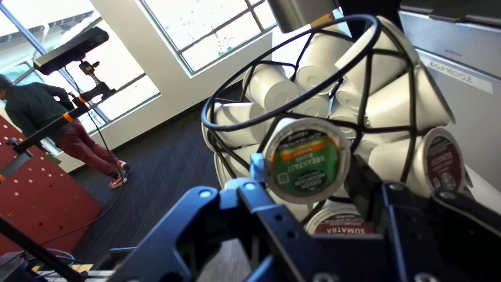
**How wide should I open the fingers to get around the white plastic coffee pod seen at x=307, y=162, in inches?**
2in

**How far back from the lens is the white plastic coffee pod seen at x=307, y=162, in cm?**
16cm

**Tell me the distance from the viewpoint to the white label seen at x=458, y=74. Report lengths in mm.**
286mm

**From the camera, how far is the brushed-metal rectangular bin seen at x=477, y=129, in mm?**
303mm

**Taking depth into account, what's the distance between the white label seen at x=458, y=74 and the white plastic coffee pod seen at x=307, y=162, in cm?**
23cm

